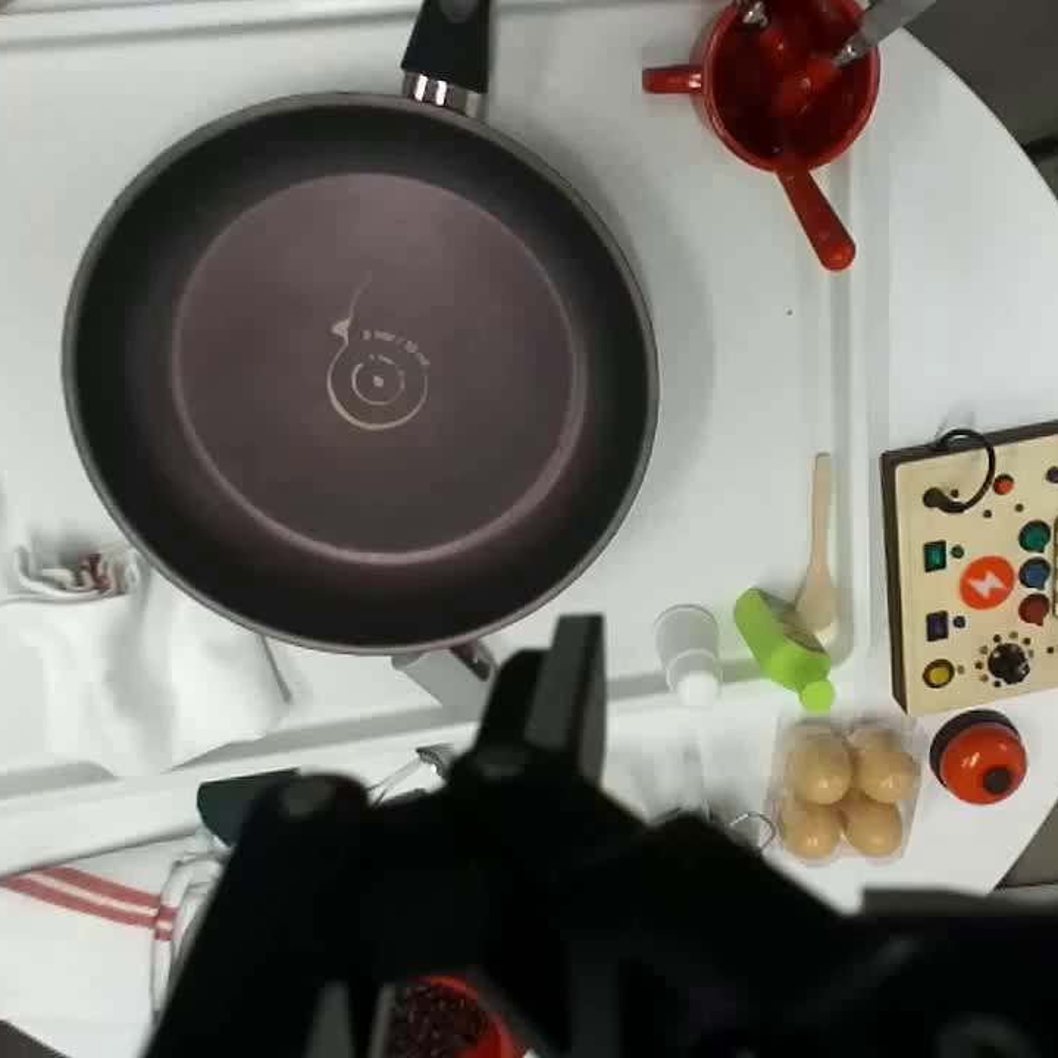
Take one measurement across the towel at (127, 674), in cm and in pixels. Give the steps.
True span ≈ 15.8 cm
Opposite edges: (10, 595), (228, 743)
Apparent span = √((228 - 10)² + (743 - 595)²) = 263 px
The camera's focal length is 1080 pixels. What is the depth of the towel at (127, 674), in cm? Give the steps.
Depth = focal length × true span / apparent span = 1080 × 15.8 / 263 = 64.9 cm
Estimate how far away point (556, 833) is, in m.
0.105
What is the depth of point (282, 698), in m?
0.701
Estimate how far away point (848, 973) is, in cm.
8.0
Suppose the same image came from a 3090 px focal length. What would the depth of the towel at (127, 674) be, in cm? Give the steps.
Depth = focal length × true span / apparent span = 3090 × 15.8 / 263 = 185.6 cm
